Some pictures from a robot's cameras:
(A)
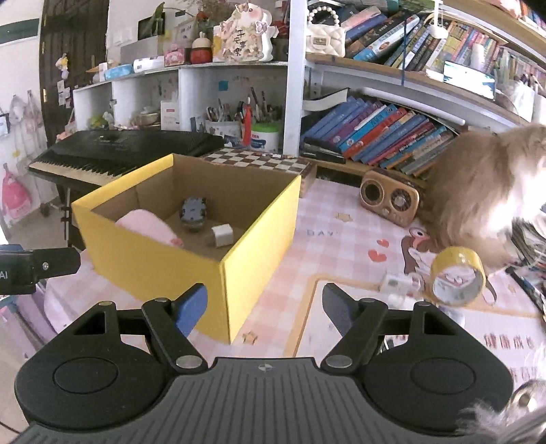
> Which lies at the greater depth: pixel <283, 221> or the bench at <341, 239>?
The bench at <341, 239>
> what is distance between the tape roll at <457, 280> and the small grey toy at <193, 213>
465 millimetres
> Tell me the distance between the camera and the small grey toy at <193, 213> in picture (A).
399 millimetres
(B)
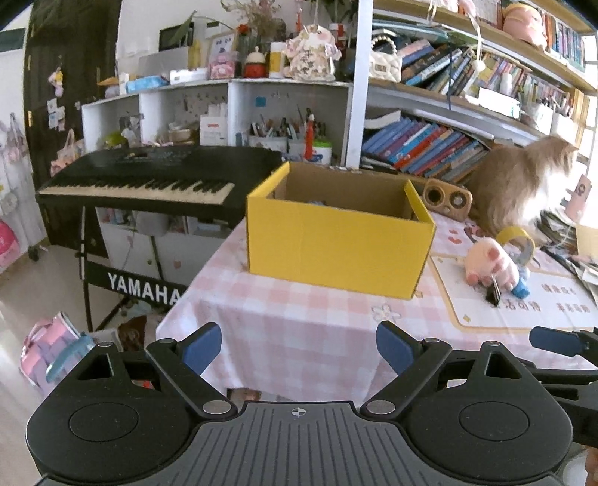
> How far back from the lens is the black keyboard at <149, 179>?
703 millimetres
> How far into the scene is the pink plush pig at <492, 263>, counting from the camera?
372 millimetres
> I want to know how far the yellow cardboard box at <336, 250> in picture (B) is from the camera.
350 millimetres
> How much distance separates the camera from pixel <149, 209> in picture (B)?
624 millimetres
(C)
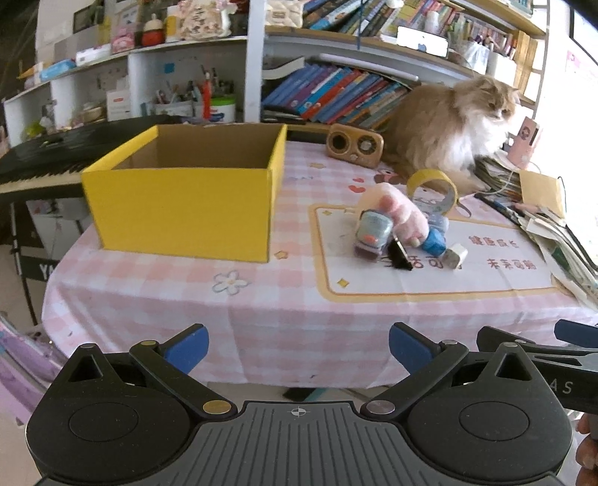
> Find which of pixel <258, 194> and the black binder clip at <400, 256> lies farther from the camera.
The black binder clip at <400, 256>
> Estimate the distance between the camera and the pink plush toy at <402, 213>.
341 millimetres
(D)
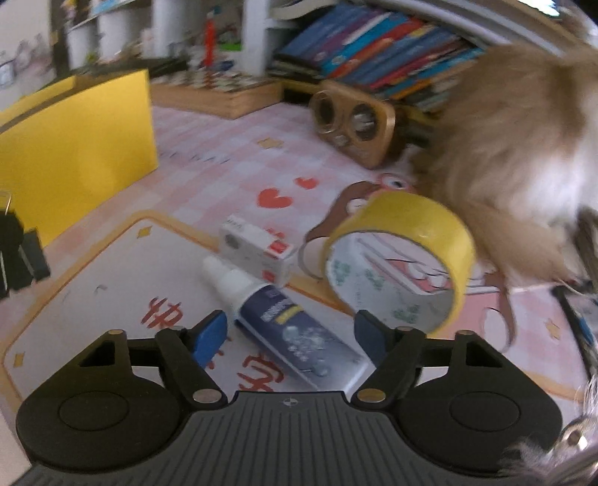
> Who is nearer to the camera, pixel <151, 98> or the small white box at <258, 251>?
The small white box at <258, 251>
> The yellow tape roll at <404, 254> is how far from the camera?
226 millimetres
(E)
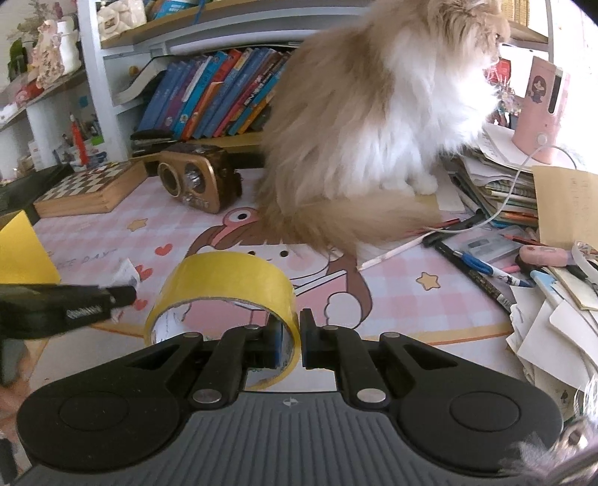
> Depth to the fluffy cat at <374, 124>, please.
266 millimetres
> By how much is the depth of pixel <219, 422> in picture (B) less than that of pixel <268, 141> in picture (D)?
298 millimetres
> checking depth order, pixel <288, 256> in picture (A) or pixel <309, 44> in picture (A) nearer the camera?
Pixel <288, 256> in picture (A)
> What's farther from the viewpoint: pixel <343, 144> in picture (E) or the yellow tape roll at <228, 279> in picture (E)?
Pixel <343, 144> in picture (E)
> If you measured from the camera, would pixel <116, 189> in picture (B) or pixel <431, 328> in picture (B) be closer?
Pixel <431, 328> in picture (B)
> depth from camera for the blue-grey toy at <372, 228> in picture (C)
317 millimetres
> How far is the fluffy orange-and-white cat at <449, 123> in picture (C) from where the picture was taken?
536 millimetres
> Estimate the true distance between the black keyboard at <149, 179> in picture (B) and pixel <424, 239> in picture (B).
731 millimetres
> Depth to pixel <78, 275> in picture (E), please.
302 millimetres
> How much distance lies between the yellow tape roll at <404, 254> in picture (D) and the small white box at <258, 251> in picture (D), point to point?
129 millimetres
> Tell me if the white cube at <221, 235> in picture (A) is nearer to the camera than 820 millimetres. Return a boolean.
True
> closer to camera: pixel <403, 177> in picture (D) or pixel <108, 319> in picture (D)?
Pixel <108, 319> in picture (D)
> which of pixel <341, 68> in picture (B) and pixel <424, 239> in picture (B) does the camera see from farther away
Pixel <341, 68> in picture (B)
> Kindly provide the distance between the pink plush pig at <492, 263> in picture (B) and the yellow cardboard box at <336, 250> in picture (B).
263 millimetres
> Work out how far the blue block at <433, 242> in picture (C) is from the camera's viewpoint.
365 millimetres
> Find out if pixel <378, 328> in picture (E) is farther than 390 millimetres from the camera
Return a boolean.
False
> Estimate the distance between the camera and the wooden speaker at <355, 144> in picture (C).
595 millimetres
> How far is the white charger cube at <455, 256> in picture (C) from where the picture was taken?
345 millimetres
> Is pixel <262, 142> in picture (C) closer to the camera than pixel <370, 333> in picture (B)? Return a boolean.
False
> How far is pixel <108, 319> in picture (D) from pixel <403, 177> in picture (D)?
342 millimetres
